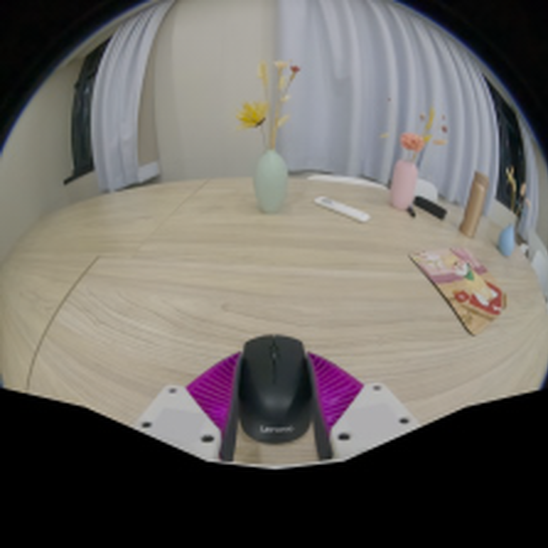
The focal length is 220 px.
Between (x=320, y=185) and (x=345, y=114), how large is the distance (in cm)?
52.1

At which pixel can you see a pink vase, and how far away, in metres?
(406, 178), 0.454 metres

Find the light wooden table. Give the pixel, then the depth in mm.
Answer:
(173, 283), 279 mm

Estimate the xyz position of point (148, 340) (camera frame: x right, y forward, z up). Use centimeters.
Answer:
(-14.2, 20.5, -7.5)

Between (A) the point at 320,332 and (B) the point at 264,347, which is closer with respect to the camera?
(B) the point at 264,347

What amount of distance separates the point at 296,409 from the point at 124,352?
0.659ft

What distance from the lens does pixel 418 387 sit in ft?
0.525

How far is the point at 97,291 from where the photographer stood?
10.15 inches

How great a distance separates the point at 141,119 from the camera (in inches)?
27.54

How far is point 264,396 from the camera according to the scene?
0.349 ft

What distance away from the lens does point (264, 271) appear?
303 mm

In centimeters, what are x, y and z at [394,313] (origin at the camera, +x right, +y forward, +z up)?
(15.3, 24.1, -5.0)

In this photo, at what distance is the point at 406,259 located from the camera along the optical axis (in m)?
0.335

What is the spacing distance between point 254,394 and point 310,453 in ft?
0.287

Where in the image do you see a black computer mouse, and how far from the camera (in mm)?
(271, 387), 112 mm

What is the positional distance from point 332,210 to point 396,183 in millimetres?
224

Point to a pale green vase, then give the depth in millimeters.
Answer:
(271, 180), 393 millimeters

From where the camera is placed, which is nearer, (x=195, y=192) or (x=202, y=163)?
(x=195, y=192)

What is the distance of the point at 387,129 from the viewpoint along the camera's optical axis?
75.1 cm

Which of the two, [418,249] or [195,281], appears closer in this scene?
[195,281]

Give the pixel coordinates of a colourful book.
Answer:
(465, 286)

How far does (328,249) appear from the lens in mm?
348
